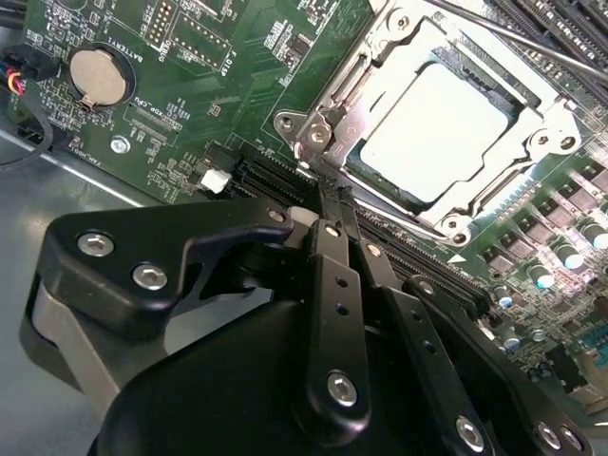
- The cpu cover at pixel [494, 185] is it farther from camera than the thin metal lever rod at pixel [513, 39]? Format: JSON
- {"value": true}
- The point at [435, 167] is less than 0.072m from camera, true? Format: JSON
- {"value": false}
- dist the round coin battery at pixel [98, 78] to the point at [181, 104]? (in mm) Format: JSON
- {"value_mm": 30}
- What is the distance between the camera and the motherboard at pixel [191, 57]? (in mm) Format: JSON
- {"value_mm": 135}
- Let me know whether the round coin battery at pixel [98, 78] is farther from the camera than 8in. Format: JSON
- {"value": false}
